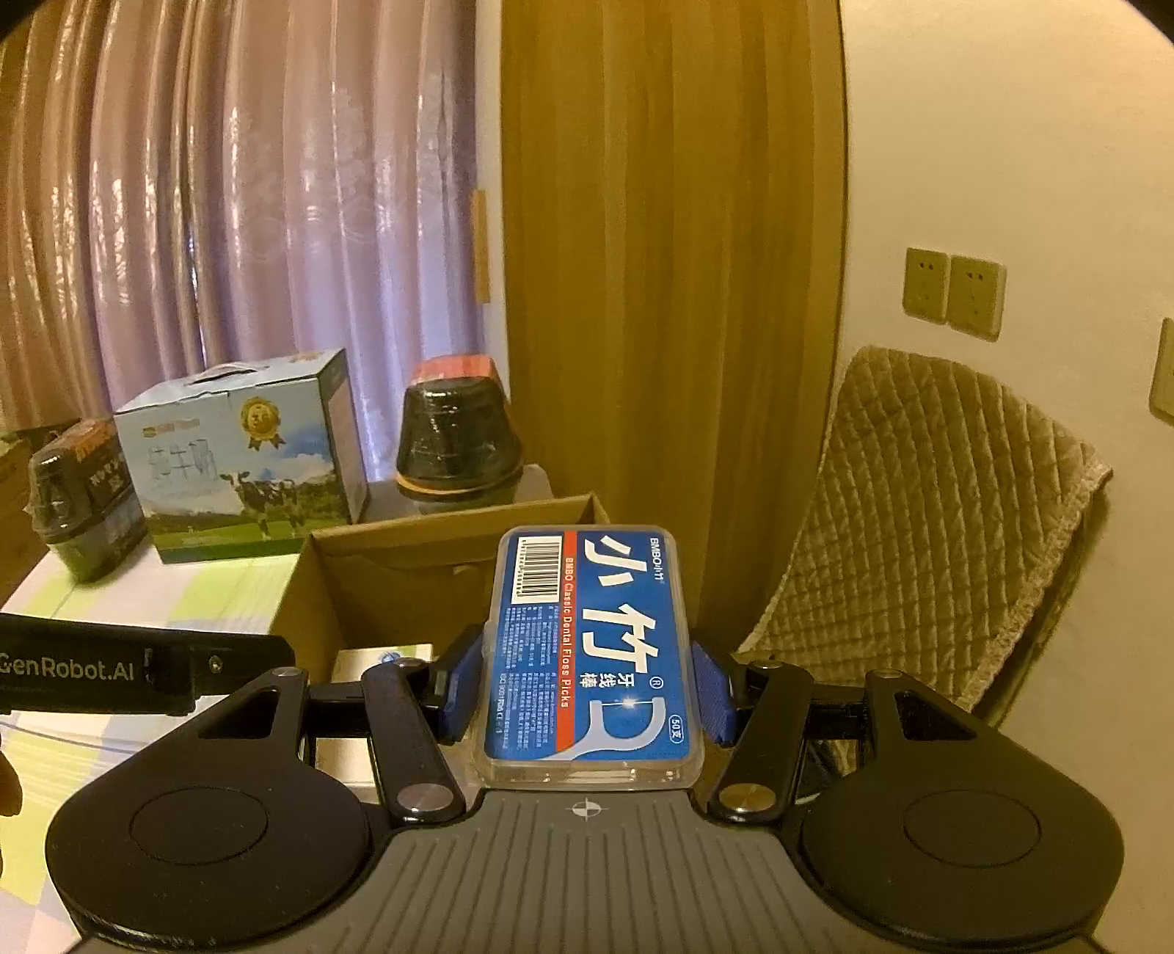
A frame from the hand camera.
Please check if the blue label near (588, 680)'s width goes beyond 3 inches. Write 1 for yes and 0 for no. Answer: 0
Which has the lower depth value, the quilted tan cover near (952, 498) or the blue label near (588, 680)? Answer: The blue label
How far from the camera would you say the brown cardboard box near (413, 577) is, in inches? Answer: Around 15.0 inches
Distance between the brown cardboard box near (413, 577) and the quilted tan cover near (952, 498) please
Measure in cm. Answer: Around 53.7 centimetres
